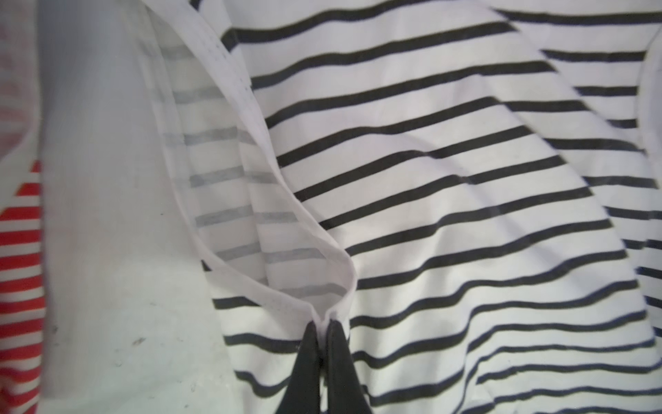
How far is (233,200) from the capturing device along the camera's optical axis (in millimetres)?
112

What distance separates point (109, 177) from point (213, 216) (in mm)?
47

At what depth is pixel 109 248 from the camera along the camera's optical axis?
0.11 metres

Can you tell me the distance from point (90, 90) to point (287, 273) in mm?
115

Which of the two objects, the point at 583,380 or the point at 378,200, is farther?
the point at 583,380

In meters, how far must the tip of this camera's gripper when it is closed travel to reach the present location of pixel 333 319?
0.006

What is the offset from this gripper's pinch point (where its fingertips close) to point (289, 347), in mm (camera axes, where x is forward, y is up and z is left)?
(23, -18, 19)

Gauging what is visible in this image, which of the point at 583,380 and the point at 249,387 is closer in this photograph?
the point at 249,387

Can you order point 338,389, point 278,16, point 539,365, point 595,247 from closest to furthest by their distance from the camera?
1. point 338,389
2. point 278,16
3. point 595,247
4. point 539,365

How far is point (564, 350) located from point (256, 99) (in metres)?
0.23

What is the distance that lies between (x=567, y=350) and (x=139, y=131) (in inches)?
10.65

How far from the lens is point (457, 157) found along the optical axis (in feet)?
0.40

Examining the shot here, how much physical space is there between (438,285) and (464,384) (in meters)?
0.06

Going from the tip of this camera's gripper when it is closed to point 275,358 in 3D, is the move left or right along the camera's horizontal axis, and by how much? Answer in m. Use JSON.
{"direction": "left", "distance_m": 0.027}

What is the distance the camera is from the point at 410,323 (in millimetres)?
127

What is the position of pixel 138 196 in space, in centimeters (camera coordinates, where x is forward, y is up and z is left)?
(10.7, 0.3, 8.7)

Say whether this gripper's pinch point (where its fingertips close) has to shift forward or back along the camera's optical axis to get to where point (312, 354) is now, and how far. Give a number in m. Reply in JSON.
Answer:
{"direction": "back", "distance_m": 0.020}

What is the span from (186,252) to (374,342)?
106 millimetres

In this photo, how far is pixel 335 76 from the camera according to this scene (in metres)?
0.11

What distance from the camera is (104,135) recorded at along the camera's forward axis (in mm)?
102

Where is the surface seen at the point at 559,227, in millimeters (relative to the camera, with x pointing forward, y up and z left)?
(127, -12, -127)

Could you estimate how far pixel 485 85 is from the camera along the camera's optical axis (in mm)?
118

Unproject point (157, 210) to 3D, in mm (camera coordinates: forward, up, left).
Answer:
(109, -3, 79)

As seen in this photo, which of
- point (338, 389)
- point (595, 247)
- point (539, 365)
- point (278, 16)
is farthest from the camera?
point (539, 365)

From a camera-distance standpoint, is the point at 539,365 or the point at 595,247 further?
the point at 539,365

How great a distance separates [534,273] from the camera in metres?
0.13

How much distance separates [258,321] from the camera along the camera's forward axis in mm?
118
